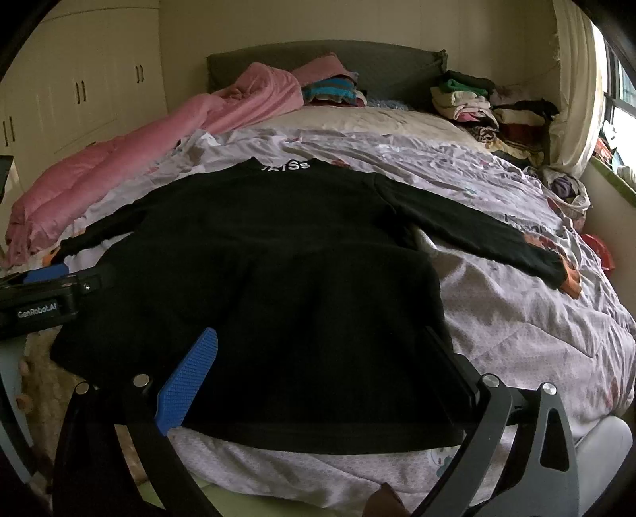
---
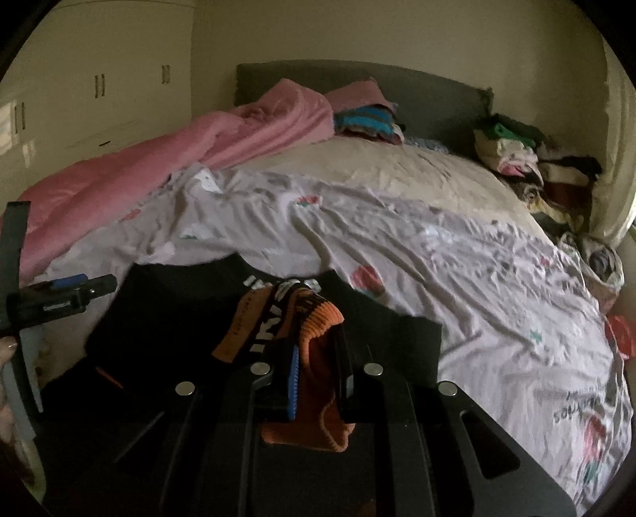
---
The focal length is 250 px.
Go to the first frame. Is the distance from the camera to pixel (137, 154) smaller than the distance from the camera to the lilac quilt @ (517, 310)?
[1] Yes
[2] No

2

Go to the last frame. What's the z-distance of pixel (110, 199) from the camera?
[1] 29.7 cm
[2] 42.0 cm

2

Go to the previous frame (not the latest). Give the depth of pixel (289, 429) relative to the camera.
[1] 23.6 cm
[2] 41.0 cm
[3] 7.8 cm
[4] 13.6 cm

4

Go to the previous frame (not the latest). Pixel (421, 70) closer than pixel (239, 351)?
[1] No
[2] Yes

1

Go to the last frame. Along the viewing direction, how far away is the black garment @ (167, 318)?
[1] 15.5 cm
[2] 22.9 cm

2

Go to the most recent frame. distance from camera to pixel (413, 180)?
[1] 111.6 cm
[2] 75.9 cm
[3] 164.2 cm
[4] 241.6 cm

2

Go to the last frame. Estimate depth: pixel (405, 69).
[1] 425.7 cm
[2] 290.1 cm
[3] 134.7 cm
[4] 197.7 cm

3

